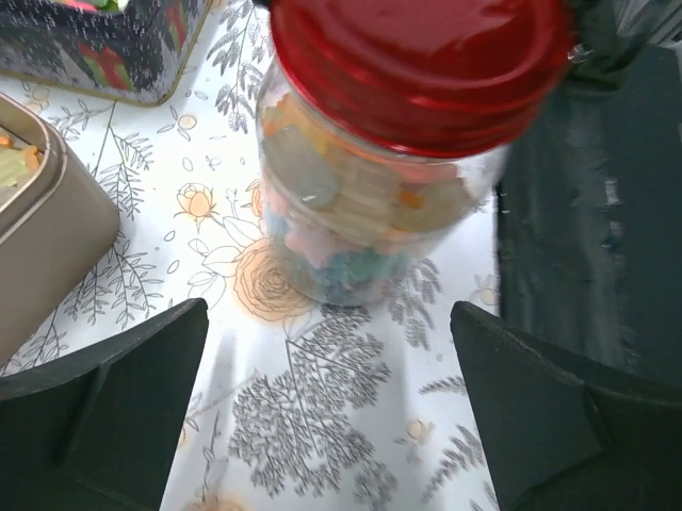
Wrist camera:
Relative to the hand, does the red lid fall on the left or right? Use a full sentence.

Horizontally, the red lid is offset from the gripper to the right.

